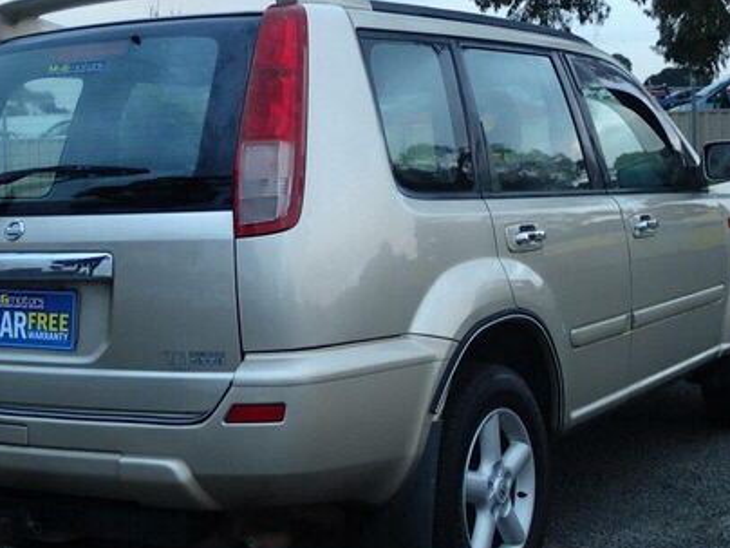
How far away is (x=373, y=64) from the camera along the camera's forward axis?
3.52 m

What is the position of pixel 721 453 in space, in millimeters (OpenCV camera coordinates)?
(1615, 810, 5598)

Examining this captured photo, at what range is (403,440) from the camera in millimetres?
3300

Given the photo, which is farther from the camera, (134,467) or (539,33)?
(539,33)

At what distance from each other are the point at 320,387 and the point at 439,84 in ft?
3.95

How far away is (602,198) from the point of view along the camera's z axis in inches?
178

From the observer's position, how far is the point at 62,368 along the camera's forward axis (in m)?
3.25

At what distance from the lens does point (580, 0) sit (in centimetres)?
3670

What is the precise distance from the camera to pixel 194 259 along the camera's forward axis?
3.12 meters

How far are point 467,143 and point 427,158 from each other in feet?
0.89

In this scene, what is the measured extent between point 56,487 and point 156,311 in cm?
58

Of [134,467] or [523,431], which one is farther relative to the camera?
[523,431]

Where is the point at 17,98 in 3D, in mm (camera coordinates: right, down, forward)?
(-1043, -526, 3694)

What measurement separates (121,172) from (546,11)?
35.1 m

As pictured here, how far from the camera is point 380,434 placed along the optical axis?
323 centimetres

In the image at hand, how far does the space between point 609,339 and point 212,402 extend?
1.87 metres

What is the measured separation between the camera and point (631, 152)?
195 inches

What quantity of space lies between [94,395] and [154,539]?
0.43 metres

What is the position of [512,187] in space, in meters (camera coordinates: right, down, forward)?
(0.48, -0.28, 4.03)

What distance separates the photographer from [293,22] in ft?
10.8
